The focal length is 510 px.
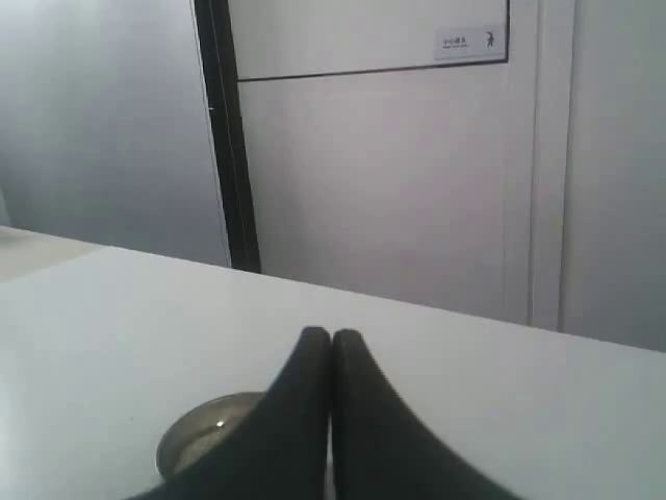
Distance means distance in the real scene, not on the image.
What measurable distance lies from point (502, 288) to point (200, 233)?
91.4 centimetres

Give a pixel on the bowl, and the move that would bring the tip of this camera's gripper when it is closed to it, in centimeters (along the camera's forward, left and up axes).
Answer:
(199, 439), offset (38.4, 12.9, -17.6)

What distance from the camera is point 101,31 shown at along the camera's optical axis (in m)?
1.573

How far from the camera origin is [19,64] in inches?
71.49

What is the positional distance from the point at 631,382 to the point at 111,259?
3.282ft

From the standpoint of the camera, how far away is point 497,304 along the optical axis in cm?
124.4

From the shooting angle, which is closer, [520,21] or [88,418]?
[88,418]

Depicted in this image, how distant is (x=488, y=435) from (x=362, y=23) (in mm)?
962

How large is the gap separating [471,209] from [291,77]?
57.3 centimetres

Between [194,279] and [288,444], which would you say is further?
[194,279]

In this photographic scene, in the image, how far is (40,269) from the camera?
1123 millimetres

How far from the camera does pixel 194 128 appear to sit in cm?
150.1

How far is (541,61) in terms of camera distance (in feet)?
3.396

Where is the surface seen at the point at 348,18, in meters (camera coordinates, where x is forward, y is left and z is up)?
(1.216, -0.038, 0.489)

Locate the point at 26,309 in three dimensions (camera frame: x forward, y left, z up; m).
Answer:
(0.924, 0.544, -0.150)

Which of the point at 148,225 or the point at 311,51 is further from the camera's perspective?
the point at 148,225

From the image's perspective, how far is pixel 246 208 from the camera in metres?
1.550

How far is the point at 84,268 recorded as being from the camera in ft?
3.630
